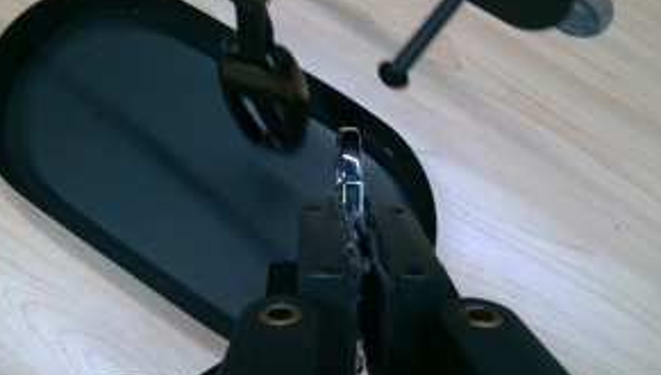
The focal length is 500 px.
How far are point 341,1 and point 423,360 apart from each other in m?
0.317

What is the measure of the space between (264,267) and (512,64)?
0.704ft

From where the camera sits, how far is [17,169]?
0.305 meters

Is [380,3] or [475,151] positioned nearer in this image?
[475,151]

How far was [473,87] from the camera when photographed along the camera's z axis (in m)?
0.339

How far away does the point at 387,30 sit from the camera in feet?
1.142

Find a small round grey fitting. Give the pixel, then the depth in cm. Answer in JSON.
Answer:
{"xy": [587, 7], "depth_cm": 36.7}

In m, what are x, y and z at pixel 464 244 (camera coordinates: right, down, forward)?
(0.083, 0.035, 0.308)

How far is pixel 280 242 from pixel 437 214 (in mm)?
99

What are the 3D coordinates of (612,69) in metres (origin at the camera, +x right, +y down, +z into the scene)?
(0.191, -0.080, 0.348)

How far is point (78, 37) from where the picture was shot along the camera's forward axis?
0.333 m

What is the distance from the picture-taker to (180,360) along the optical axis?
280mm

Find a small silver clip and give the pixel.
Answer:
(348,169)

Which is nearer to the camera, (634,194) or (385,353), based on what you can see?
(385,353)

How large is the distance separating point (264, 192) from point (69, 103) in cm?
14.3

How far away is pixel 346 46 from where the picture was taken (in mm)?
343

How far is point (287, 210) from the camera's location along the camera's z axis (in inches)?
12.07

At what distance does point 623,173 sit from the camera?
0.326 m

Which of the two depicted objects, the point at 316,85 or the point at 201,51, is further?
the point at 201,51
